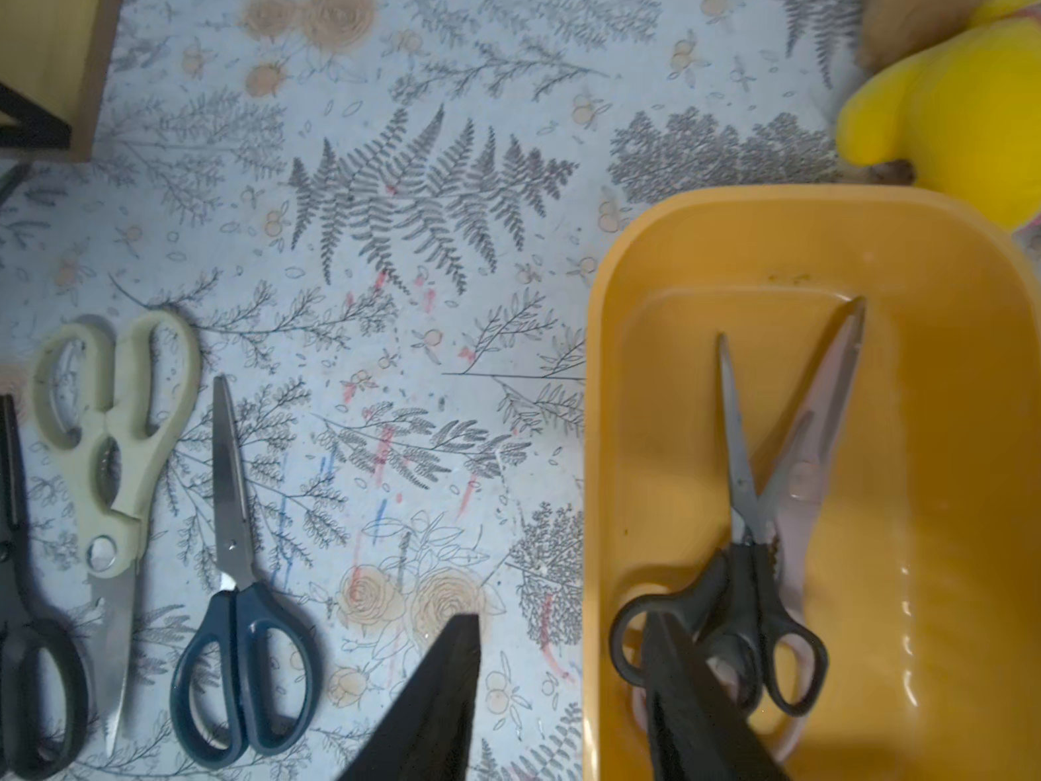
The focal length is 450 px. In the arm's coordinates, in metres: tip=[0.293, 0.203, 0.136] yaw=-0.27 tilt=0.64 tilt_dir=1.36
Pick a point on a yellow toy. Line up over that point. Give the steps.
Yellow toy: pixel (1040, 118)
Where the gripper would land: (573, 543)
Gap right in the image ≈ 0.166 m
Gap up in the image ≈ 0.148 m
Image right, in the arm's axes = (cos(yaw), sin(yaw)) = (cos(-0.27), sin(-0.27)) = (0.964, -0.267)
Image up, in the arm's axes = (-sin(yaw), cos(yaw)) = (0.267, 0.964)
Move = gap right * image right + gap up * image up = 0.166 * (0.964, -0.267) + 0.148 * (0.267, 0.964) = (0.200, 0.098) m
Target = tip + move = (0.293, 0.203) + (0.200, 0.098) = (0.493, 0.301) m
Distance to move = sqrt(0.200^2 + 0.098^2) = 0.223 m
Lined up before moving (within 0.02 m)? 0.223 >= 0.02, so no
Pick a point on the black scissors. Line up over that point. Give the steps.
Black scissors: pixel (732, 611)
Where the gripper would land: (573, 543)
Gap right in the image ≈ 0.066 m
Gap up in the image ≈ -0.020 m
Image right, in the arm's axes = (cos(yaw), sin(yaw)) = (cos(-0.27), sin(-0.27)) = (0.964, -0.267)
Image up, in the arm's axes = (-sin(yaw), cos(yaw)) = (0.267, 0.964)
Move = gap right * image right + gap up * image up = 0.066 * (0.964, -0.267) + (-0.020) * (0.267, 0.964) = (0.058, -0.037) m
Target = tip + move = (0.293, 0.203) + (0.058, -0.037) = (0.351, 0.166) m
Distance to move = sqrt(0.058^2 + (-0.037)^2) = 0.069 m
Lined up before moving (within 0.02 m)? 0.069 >= 0.02, so no
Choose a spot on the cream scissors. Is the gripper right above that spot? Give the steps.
Cream scissors: pixel (114, 377)
Where the gripper would land: (573, 543)
Gap right in the image ≈ -0.231 m
Gap up in the image ≈ 0.074 m
Image right, in the arm's axes = (cos(yaw), sin(yaw)) = (cos(-0.27), sin(-0.27)) = (0.964, -0.267)
Image up, in the arm's axes = (-sin(yaw), cos(yaw)) = (0.267, 0.964)
Move = gap right * image right + gap up * image up = -0.231 * (0.964, -0.267) + 0.074 * (0.267, 0.964) = (-0.203, 0.133) m
Target = tip + move = (0.293, 0.203) + (-0.203, 0.133) = (0.090, 0.336) m
Distance to move = sqrt((-0.203)^2 + 0.133^2) = 0.243 m
Lined up (within 0.02 m)? 0.243 >= 0.02, so no
